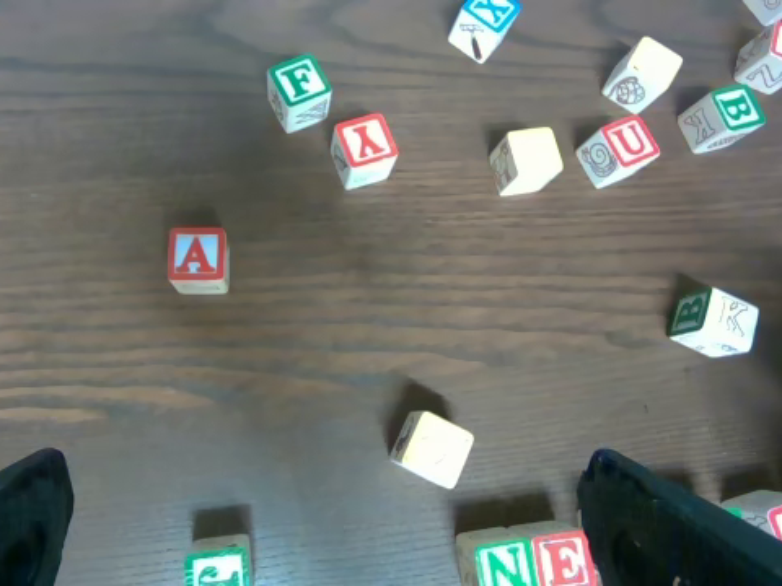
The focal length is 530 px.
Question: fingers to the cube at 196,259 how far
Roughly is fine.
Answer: 8 in

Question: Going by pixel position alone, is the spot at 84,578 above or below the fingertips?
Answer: below

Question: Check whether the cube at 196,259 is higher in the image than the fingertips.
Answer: yes

